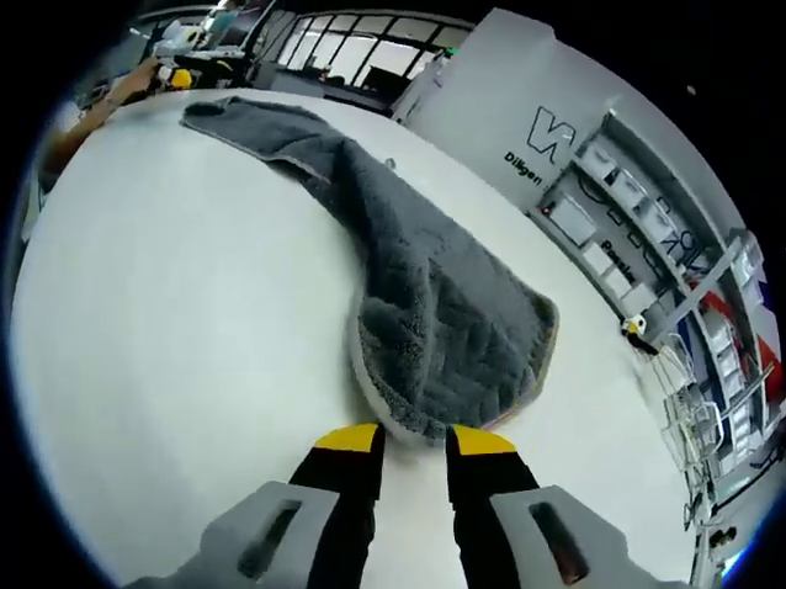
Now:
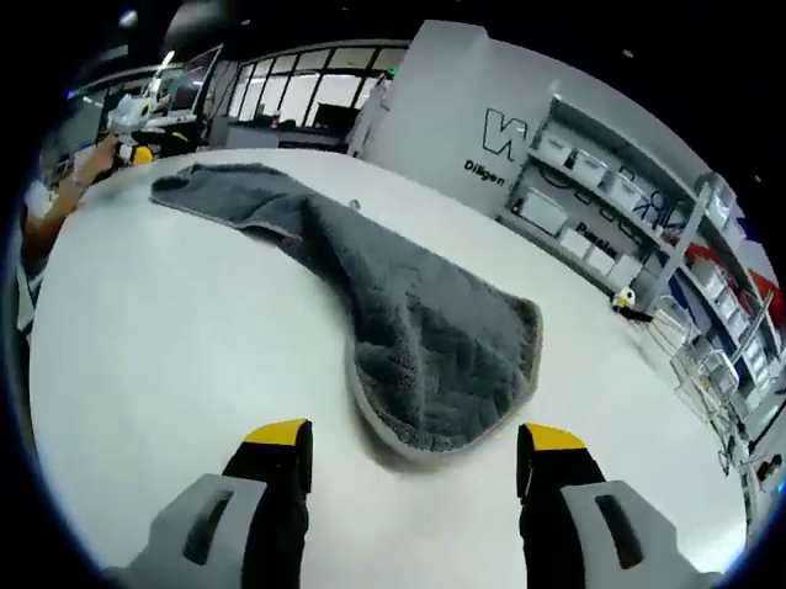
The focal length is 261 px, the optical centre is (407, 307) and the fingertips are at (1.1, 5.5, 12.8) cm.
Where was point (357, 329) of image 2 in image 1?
[370, 283]
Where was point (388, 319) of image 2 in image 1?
[409, 279]
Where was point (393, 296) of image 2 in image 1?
[416, 257]
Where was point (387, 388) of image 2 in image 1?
[390, 354]
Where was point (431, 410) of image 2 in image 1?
[431, 389]
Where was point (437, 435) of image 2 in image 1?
[433, 419]
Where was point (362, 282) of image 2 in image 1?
[388, 233]
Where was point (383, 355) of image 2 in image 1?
[394, 316]
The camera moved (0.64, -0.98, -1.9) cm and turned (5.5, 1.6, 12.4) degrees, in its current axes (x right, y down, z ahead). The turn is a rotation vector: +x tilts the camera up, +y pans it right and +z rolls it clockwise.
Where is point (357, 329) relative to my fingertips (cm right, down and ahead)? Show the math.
Match in image 1: (370, 283)
Lens distortion: small
Without the rotation = (370, 283) rotated by (-5.5, -1.6, -12.4) degrees = (361, 317)
Parallax in y = 317 - 329 = -12 px
Pixels from centre = 317 - 307 = 10 px
Depth = (focal length × move down - pixels from centre × move ahead) / parallax = (261 × (-0.98) - 10 × (-1.9)) / (-12) = (-255.78 - (-19)) / (-12) = -236.78 / (-12) = 19.7 cm
Right of the camera = (x - centre x) × depth / focal length = (357 - 407) × 19.7 / 261 = -3.8 cm
Down from the camera = (y - centre y) × depth / focal length = (329 - 307) × 19.7 / 261 = 1.7 cm
From the fingertips = (right, down, depth) - fingertips = (-3.8, 1.7, 19.7) - (1.1, 5.5, 12.8) = (-4.9, -3.8, 6.9) cm
Is that point where the fingertips would close? no
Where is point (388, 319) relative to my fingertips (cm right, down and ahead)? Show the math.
Match in image 1: (409, 279)
Lens distortion: small
Without the rotation = (409, 279) rotated by (-5.5, -1.6, -12.4) degrees = (398, 305)
Parallax in y = 305 - 319 = -14 px
Pixels from centre = 305 - 307 = -2 px
Depth = (focal length × move down - pixels from centre × move ahead) / parallax = (261 × (-0.98) - (-2) × (-1.9)) / (-14) = (-255.78 - 3.8) / (-14) = -259.58 / (-14) = 18.5 cm
Right of the camera = (x - centre x) × depth / focal length = (388 - 407) × 18.5 / 261 = -1.3 cm
Down from the camera = (y - centre y) × depth / focal length = (319 - 307) × 18.5 / 261 = 0.9 cm
From the fingertips = (right, down, depth) - fingertips = (-1.3, 0.9, 18.5) - (1.1, 5.5, 12.8) = (-2.4, -4.6, 5.7) cm
Is that point where the fingertips would close? no
